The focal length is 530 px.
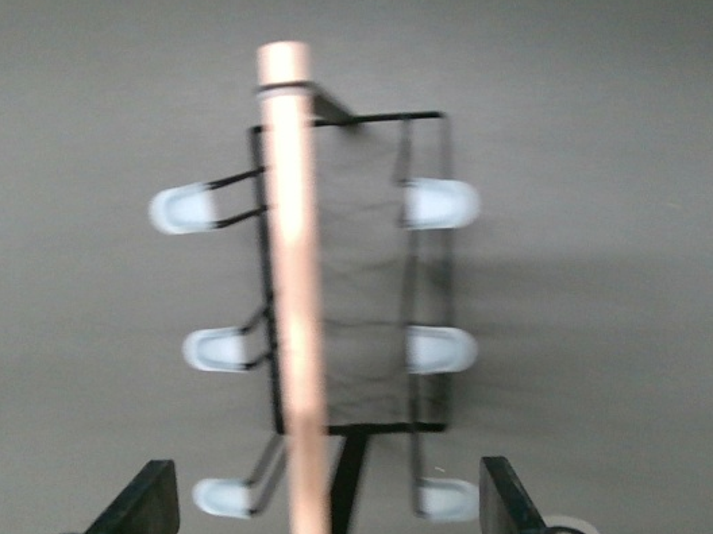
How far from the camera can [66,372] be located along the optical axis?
0.409m

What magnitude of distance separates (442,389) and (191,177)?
0.773ft

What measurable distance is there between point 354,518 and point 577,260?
0.848 feet

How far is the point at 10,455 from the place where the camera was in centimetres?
42.7

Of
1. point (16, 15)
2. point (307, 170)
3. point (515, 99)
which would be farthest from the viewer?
point (16, 15)

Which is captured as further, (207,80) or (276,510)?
(276,510)

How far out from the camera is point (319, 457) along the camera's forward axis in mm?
210

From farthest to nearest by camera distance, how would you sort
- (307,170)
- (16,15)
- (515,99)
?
1. (16,15)
2. (515,99)
3. (307,170)

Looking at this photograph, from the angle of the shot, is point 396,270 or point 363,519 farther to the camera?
point 363,519

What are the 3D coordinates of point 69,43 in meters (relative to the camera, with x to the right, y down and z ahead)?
(-0.197, -0.153, 0.369)

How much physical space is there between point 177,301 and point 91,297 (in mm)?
69

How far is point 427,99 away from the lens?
0.349 meters

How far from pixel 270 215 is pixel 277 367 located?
0.370 feet

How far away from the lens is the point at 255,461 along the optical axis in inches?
15.90

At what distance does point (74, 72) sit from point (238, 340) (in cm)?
26.5

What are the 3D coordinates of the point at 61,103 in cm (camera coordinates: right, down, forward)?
(-20.8, -11.5, 37.6)

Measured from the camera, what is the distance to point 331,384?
0.387 m

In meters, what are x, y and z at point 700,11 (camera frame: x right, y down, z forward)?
(0.210, -0.156, 0.323)

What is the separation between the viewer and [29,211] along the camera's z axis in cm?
39.2

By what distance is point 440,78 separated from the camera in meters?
0.346

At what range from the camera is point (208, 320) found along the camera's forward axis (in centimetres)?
39.0

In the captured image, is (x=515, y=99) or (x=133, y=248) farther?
(x=133, y=248)

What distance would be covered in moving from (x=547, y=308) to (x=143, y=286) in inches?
11.55
